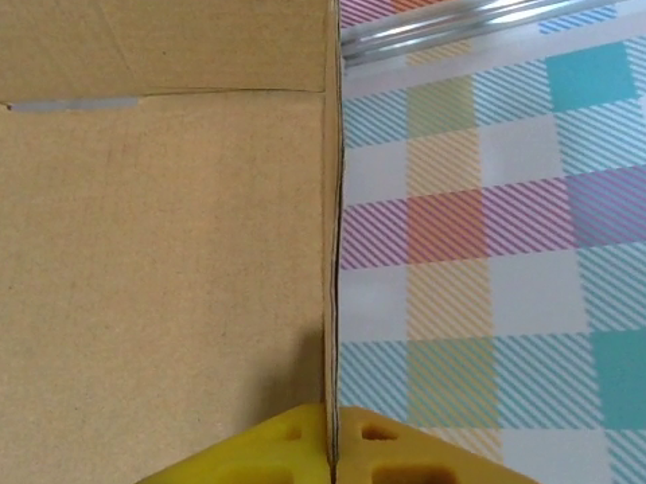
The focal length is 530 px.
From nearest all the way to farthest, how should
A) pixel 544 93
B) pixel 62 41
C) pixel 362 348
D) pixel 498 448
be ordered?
pixel 62 41
pixel 498 448
pixel 362 348
pixel 544 93

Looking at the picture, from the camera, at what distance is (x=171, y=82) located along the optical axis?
0.471 ft

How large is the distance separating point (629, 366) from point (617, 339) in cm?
2.6

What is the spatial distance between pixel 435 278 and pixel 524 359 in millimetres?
123

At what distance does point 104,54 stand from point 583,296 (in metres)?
0.497

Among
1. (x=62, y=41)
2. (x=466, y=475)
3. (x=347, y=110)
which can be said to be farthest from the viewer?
(x=347, y=110)

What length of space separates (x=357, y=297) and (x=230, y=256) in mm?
466

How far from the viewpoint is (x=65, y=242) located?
0.141 meters

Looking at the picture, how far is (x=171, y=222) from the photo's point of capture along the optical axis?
0.142 meters

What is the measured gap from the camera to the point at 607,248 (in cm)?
52.2

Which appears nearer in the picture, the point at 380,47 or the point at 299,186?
the point at 299,186

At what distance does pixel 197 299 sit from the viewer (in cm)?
13.6

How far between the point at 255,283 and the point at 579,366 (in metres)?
0.443

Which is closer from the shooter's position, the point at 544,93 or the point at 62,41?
the point at 62,41

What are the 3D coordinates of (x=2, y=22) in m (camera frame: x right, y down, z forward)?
(-0.076, -0.052, 0.123)

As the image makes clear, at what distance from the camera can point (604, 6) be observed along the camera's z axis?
0.650m

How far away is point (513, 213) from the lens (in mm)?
576

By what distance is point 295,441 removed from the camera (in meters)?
0.079

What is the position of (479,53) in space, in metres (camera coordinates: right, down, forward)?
(0.207, -0.249, 0.693)

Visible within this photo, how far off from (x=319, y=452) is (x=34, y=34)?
118 millimetres

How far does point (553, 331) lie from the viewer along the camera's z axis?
0.505 metres

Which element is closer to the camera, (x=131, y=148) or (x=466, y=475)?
(x=466, y=475)

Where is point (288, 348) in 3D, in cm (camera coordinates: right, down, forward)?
(-0.8, 2.6, 12.7)
